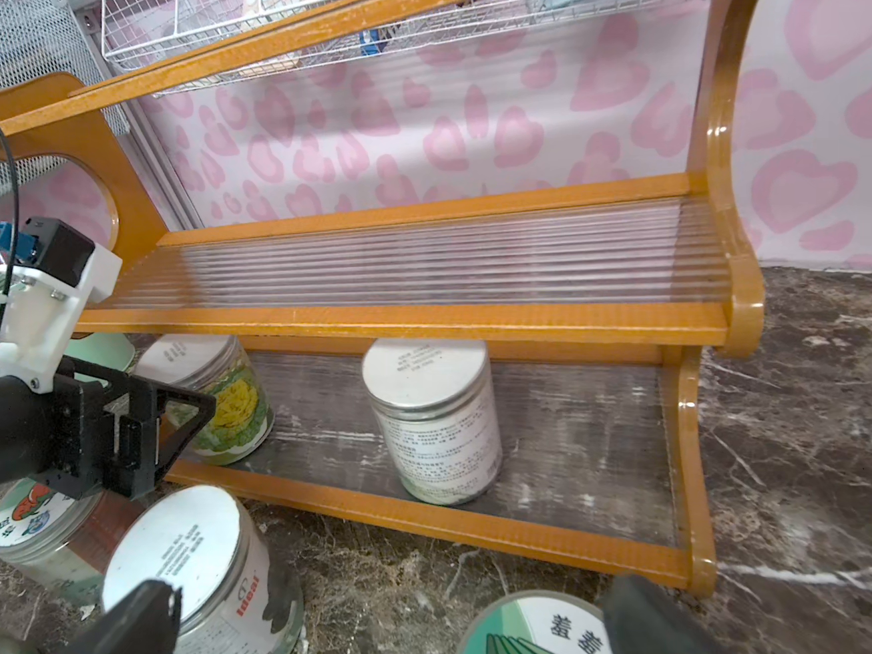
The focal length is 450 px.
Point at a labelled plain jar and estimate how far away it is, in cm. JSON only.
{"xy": [427, 380], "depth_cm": 28.4}
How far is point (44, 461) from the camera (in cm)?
26.4
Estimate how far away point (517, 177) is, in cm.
54.4
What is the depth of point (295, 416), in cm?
46.3
